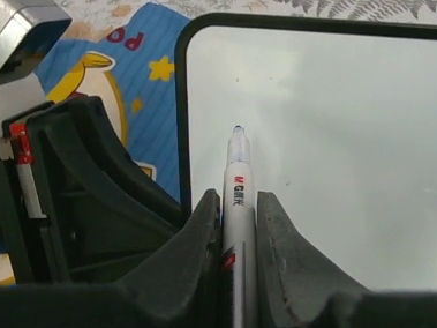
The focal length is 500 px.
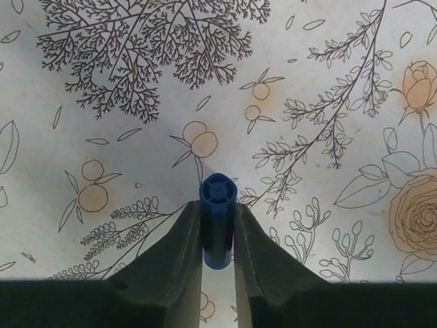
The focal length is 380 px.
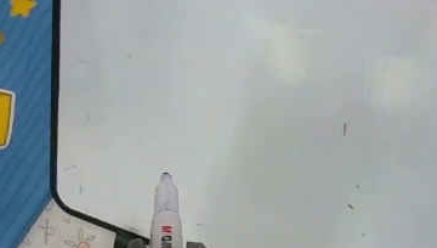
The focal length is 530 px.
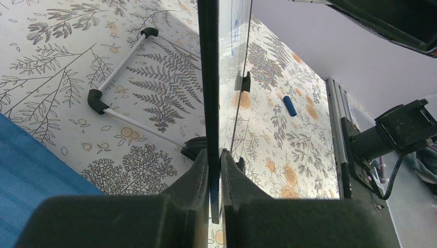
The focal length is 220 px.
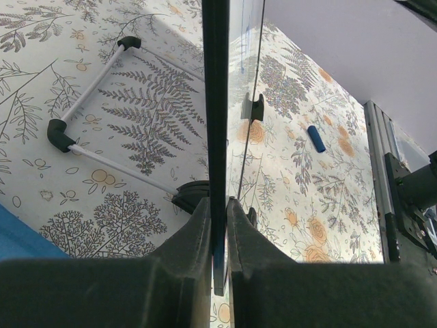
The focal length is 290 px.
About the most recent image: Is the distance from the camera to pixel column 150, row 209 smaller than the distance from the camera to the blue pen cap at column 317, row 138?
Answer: Yes
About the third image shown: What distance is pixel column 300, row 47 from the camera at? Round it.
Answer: 11 in or so.
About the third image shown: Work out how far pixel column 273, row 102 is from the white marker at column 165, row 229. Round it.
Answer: Somewhere around 6 in.
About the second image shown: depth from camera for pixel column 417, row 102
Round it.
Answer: About 6 in from the camera.
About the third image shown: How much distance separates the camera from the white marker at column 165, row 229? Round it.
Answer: 6 in or so.
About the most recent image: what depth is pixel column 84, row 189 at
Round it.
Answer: Estimated at 8 in.
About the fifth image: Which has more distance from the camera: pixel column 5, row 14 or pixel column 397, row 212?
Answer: Pixel column 397, row 212 is more distant.
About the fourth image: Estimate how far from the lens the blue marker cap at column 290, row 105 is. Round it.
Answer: 17 in.
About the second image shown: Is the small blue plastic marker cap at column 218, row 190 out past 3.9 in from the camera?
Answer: Yes
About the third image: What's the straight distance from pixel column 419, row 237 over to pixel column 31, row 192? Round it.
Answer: The distance is about 11 in.
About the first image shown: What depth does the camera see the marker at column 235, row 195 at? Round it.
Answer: 6 in.
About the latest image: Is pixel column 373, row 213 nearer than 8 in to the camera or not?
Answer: No
